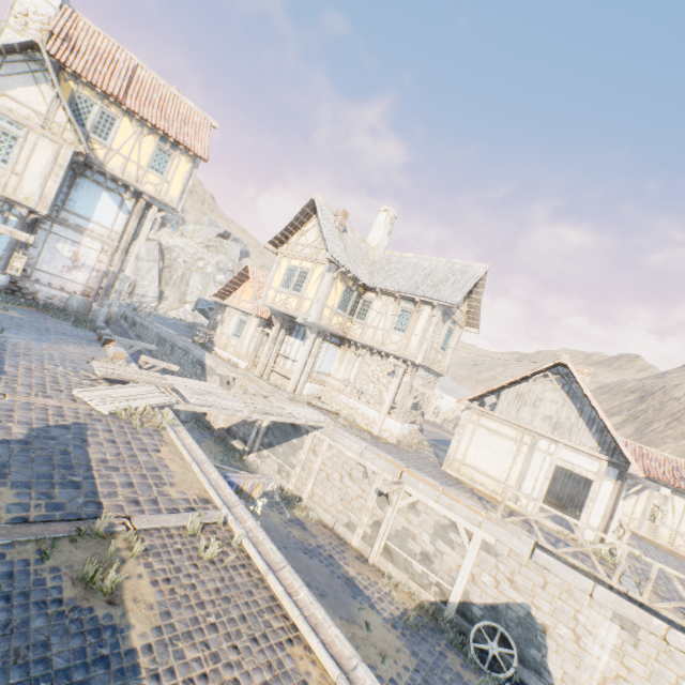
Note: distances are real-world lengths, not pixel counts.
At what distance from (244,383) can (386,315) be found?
8.21 m

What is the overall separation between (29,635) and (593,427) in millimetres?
15043

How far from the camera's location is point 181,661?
10.3 feet

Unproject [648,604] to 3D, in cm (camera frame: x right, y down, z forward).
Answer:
(744, 637, 834)

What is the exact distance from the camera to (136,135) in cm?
1622

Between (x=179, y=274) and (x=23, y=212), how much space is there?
1564 inches

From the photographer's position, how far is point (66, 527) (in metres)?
4.07

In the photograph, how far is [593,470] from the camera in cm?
1218

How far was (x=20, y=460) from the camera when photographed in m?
4.92

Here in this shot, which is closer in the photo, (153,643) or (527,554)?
(153,643)

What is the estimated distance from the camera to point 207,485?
20.0ft

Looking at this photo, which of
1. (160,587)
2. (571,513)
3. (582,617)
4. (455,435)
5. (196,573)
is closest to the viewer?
(160,587)

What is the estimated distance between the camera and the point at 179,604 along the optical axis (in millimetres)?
3689

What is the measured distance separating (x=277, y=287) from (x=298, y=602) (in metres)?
15.6

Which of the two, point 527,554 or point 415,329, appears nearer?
point 527,554

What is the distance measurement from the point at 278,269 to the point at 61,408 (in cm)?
1305

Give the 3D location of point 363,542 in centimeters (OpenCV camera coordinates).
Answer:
(75, 720, 1236)

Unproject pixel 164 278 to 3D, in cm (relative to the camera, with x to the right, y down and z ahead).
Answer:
(-2649, -947, 5091)

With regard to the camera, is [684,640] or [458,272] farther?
[458,272]

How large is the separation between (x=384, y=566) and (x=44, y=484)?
10.7 m

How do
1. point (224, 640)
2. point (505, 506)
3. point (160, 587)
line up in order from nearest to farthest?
point (224, 640) → point (160, 587) → point (505, 506)

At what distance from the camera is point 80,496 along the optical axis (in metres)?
4.68

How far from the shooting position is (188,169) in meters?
17.9
